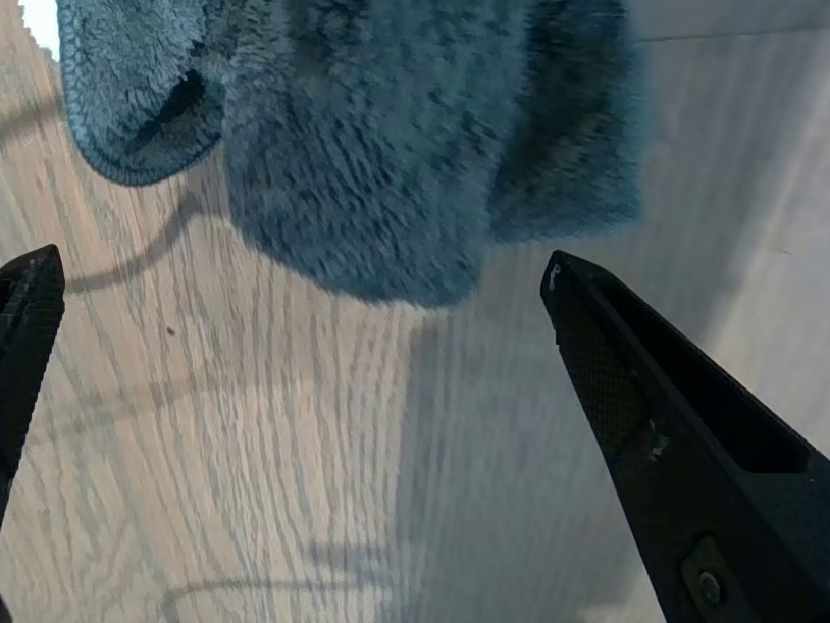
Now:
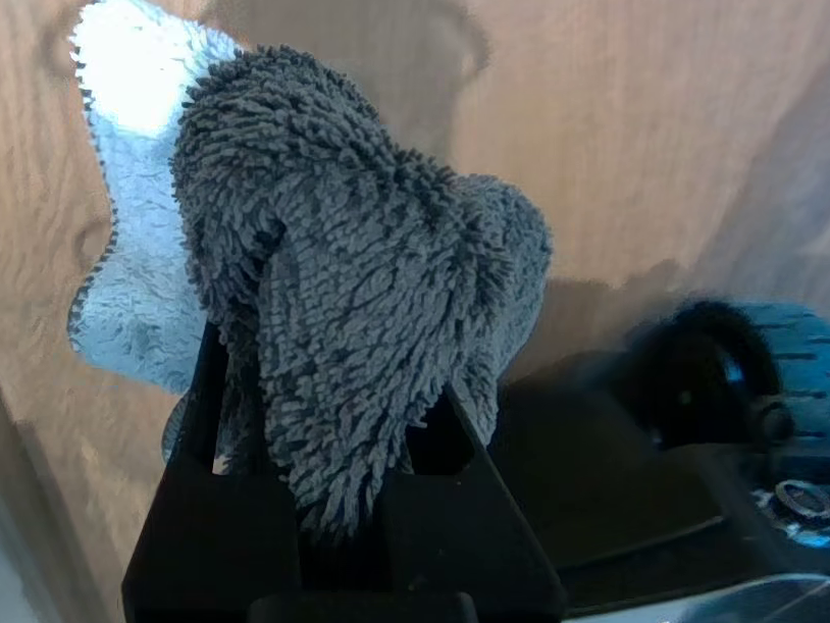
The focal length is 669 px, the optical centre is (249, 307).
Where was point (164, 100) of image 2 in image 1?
out of view
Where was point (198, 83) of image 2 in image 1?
out of view
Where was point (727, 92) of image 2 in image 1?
out of view
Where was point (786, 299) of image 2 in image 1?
out of view
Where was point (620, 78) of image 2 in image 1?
out of view
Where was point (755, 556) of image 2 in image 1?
out of view
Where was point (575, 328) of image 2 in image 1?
out of view
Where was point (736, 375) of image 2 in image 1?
out of view
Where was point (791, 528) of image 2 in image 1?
out of view
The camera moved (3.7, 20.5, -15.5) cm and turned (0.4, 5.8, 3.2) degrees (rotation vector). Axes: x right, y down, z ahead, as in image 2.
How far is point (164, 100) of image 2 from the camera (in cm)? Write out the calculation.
In image 1: out of view, so can't triangulate
Estimated depth ≈ 12.1 cm
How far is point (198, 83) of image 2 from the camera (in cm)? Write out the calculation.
In image 1: out of view, so can't triangulate
Estimated depth ≈ 11.8 cm
